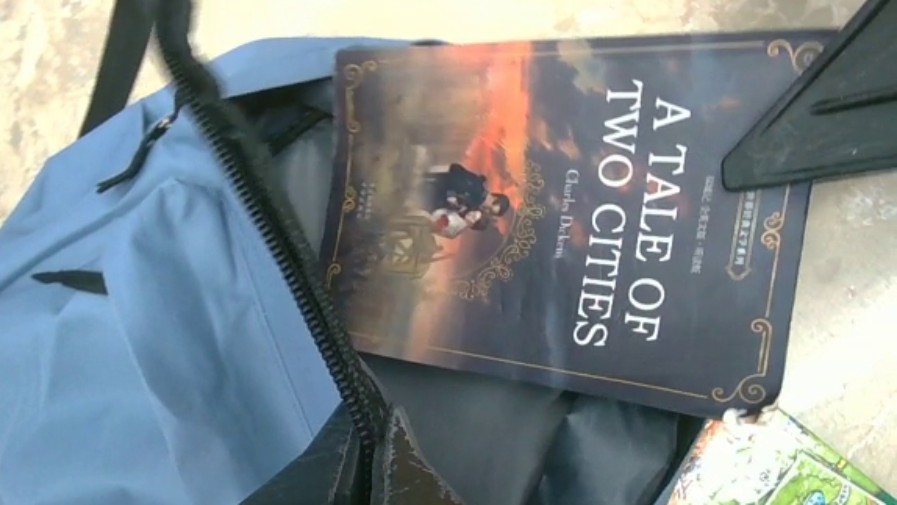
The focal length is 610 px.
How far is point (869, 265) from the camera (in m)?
0.282
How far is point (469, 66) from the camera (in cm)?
28.5
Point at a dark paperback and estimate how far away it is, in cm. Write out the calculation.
Location: (533, 221)
Endpoints: (333, 189), (803, 226)
Size in pixels = sqrt((803 - 333)**2 + (226 - 189)**2) = 471 px
True size ~ 20.3 cm
Distance from the camera = focal length * true size / size in pixels = 610 * 20.3 / 471 = 26.3 cm
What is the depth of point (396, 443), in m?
0.113
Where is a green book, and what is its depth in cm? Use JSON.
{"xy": [769, 502], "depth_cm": 26.7}
